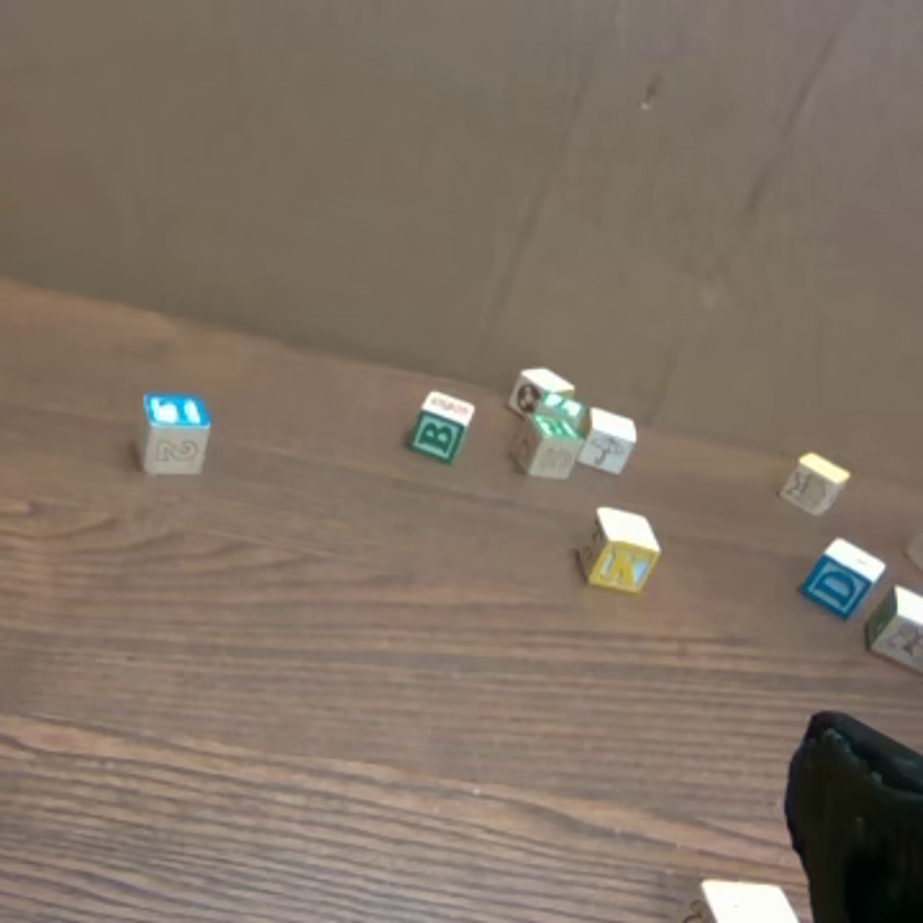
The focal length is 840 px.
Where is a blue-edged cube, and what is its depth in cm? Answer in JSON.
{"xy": [847, 573], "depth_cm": 47.4}
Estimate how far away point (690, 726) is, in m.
0.369
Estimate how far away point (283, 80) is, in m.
0.538
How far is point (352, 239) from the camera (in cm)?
58.8
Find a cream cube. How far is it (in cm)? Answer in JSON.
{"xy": [908, 626], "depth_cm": 44.4}
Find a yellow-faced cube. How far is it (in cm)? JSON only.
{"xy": [619, 555], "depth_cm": 43.6}
